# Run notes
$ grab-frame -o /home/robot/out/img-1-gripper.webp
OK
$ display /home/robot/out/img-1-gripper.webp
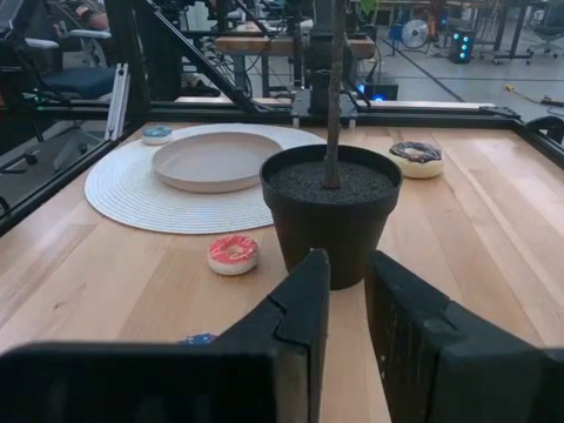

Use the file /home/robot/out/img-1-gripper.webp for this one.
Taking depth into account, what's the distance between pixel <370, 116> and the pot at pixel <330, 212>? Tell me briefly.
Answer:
Estimated: 51.2 cm.
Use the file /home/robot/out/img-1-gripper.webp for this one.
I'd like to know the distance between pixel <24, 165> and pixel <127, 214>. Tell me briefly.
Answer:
My estimate is 24.9 cm.
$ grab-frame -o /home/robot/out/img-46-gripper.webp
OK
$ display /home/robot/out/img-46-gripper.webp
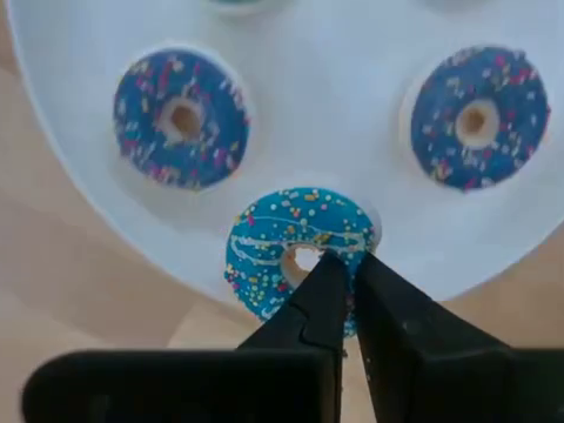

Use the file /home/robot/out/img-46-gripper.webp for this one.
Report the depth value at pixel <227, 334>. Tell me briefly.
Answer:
It's about 18.1 cm away.
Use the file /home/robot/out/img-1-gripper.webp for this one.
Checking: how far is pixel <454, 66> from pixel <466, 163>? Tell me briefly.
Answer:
Best guess: 393.5 cm.
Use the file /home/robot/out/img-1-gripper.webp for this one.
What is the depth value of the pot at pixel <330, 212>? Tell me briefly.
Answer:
Roughly 27.8 cm.
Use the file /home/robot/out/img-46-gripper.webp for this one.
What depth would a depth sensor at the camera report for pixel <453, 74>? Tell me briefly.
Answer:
11.4 cm, roughly.
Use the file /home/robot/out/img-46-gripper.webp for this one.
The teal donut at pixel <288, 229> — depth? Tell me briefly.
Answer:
That's 10.5 cm.
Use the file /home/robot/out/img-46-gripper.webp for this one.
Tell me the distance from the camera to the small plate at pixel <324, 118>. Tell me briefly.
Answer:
Maybe 12.8 cm.
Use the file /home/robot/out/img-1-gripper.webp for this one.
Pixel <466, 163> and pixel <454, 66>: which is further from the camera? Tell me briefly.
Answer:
Pixel <454, 66> is further away.
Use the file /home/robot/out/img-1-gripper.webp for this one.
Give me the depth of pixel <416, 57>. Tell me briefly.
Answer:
Looks like 404.2 cm.
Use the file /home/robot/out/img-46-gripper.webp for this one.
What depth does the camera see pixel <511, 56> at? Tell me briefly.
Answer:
Depth: 11.3 cm.
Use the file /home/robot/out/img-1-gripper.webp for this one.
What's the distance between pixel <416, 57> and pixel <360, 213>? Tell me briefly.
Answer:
436.3 cm
